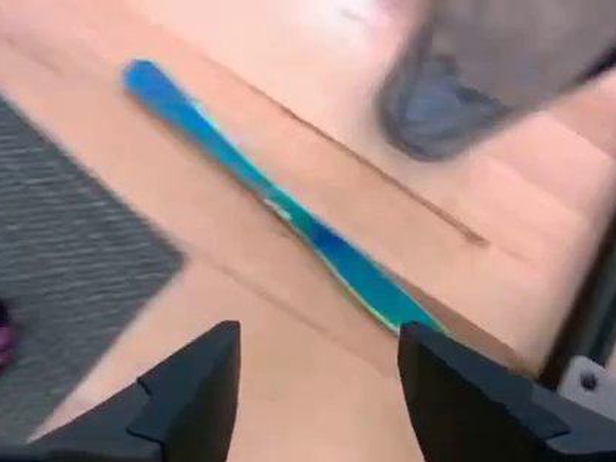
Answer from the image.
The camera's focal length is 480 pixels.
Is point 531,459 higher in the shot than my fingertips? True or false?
false
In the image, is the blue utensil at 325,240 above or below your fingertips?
above
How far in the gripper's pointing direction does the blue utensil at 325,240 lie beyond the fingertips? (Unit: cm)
14.9
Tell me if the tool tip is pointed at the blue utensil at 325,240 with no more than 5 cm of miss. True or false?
true
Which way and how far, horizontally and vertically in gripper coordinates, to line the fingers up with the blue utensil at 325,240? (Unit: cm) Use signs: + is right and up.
0.8, -2.0
